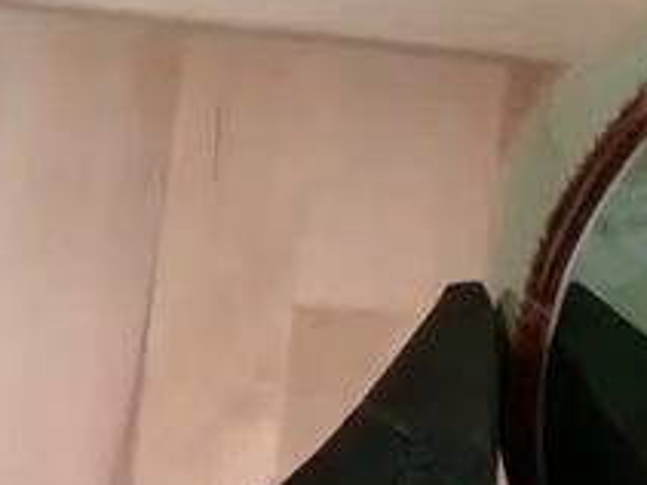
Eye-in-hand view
* **sensor-to-surface at (348, 283) distance:** 34.4 cm
* **camera-to-surface at (440, 115) distance:** 34.3 cm
* **distance camera to the surface at (344, 204):** 34.1 cm
* **distance camera to the surface at (415, 357):** 8.6 cm
* **the surface at (243, 65) z distance from camera:** 33.3 cm
* **direct distance the surface at (348, 283)–the surface at (535, 434):** 25.2 cm
